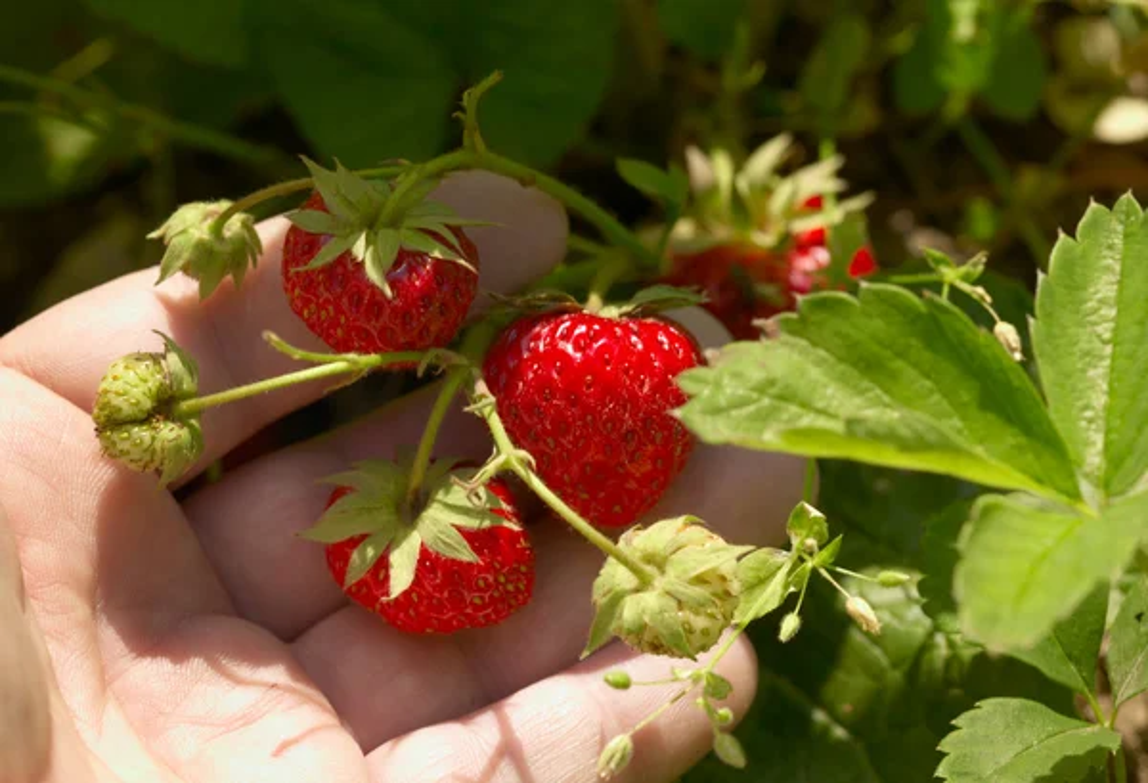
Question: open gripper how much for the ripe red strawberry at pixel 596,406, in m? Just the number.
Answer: 0.025

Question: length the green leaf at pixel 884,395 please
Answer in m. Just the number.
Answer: 0.039

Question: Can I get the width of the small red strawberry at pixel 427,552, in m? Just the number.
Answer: 0.027

